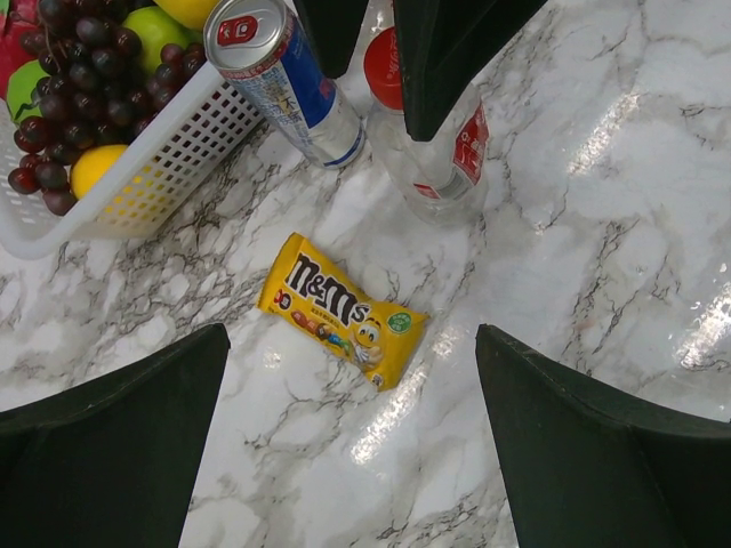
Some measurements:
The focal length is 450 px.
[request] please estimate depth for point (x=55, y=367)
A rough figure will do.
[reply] About 0.42 m
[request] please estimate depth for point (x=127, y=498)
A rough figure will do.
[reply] About 0.09 m
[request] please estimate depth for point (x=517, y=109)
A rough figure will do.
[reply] About 0.32 m
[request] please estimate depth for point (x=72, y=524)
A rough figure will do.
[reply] About 0.07 m
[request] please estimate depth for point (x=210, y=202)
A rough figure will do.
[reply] About 0.39 m
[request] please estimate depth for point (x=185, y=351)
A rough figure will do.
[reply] About 0.12 m
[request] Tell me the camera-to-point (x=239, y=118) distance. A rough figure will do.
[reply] About 0.35 m
